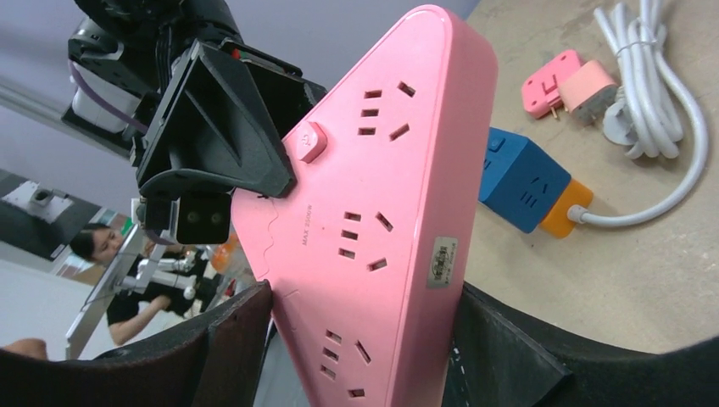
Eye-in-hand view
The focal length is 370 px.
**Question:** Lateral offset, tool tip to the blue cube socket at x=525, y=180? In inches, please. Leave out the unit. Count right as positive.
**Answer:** 4.9

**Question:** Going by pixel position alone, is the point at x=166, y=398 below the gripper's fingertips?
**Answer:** yes

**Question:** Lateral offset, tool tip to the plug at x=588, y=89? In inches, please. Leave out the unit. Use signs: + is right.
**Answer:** 7.9

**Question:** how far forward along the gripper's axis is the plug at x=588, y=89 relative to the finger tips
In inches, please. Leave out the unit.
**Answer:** 8.6

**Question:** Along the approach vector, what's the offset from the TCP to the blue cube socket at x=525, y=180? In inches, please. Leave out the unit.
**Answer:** 5.0

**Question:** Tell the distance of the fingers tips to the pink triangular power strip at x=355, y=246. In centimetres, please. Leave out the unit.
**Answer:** 3.5

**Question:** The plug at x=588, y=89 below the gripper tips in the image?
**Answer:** no

